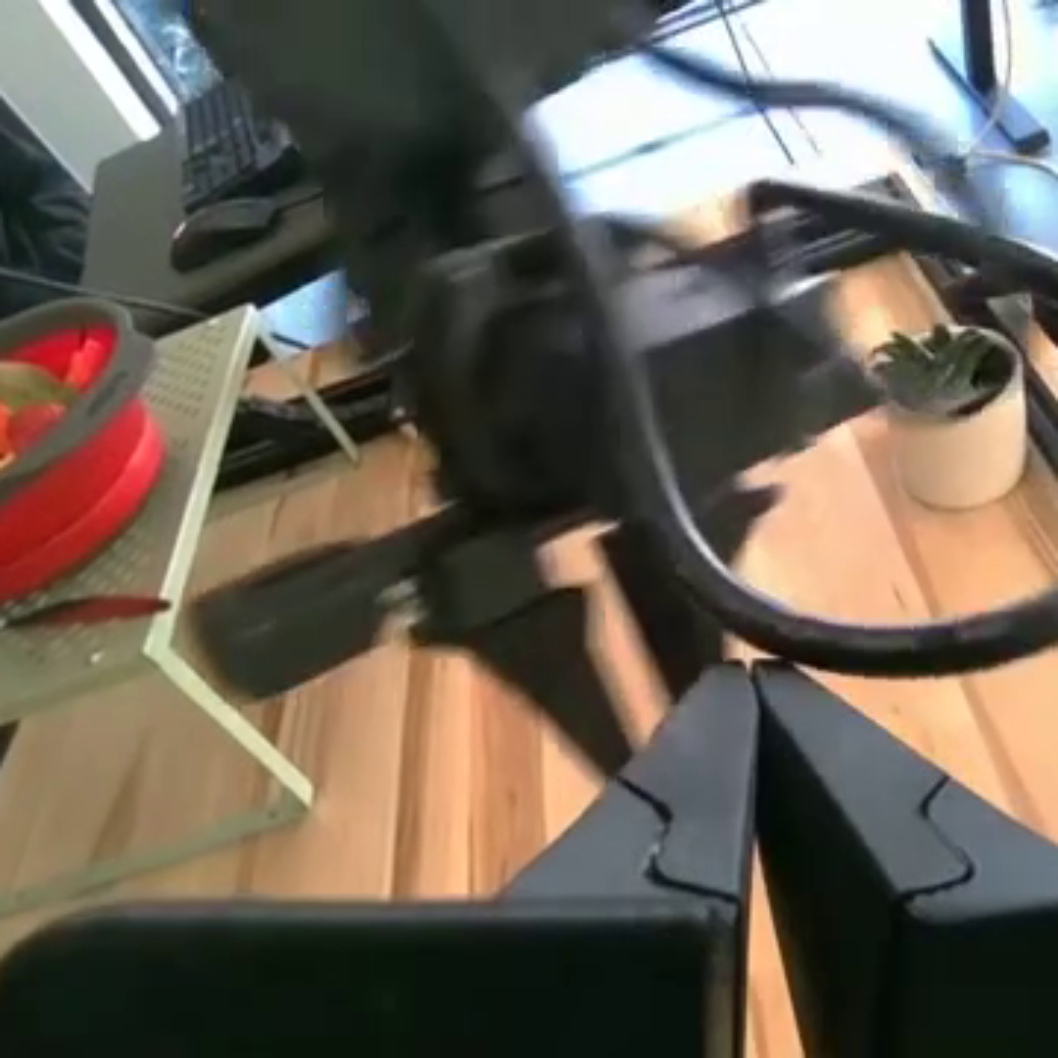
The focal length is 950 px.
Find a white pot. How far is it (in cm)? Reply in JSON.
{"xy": [956, 454], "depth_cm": 51.8}
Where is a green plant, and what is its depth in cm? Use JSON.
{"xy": [941, 371], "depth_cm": 51.7}
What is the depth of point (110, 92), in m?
3.279
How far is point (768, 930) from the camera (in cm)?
42.5
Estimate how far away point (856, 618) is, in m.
0.521
